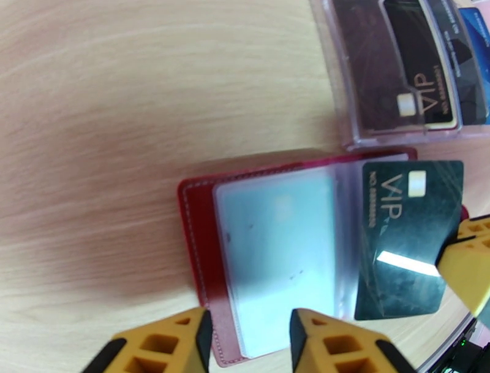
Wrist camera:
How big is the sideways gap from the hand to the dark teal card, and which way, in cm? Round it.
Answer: The left/right gap between the gripper fingers and the dark teal card measures 8 cm right.
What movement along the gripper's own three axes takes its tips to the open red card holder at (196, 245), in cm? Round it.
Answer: The fingertips will meet the open red card holder after a gripper-frame move of 2 cm left, 1 cm up and 3 cm forward.
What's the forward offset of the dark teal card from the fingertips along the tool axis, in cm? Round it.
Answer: Depth-wise, along the approach, the dark teal card lies in front of the fingers by 2 cm.
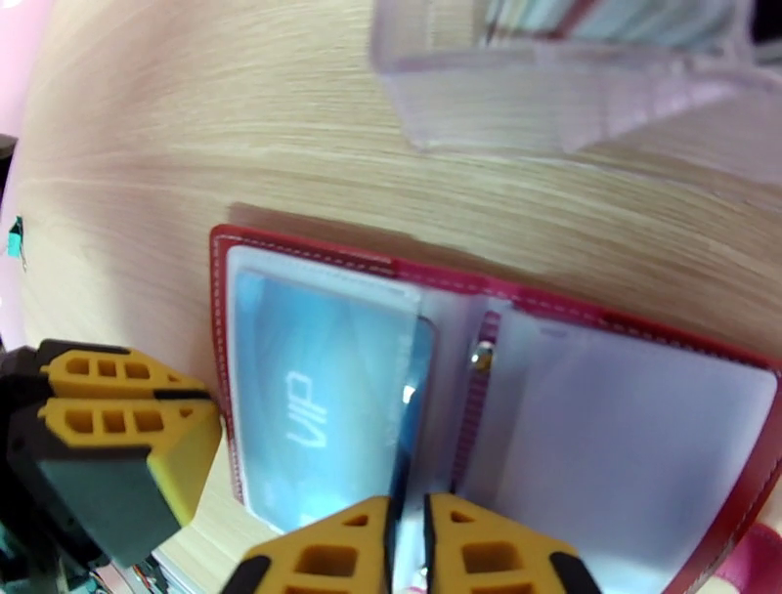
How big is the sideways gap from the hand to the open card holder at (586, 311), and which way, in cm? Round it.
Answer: The left/right gap between the gripper fingers and the open card holder at (586, 311) measures 3 cm right.
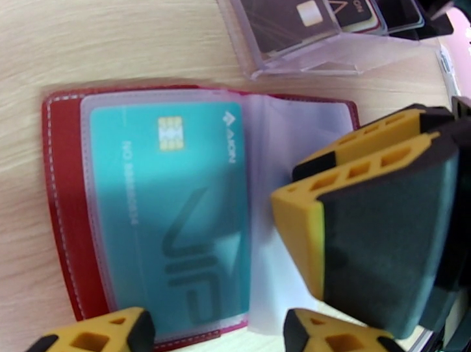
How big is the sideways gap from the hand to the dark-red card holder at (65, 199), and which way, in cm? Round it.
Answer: The left/right gap between the gripper fingers and the dark-red card holder at (65, 199) measures 5 cm left.
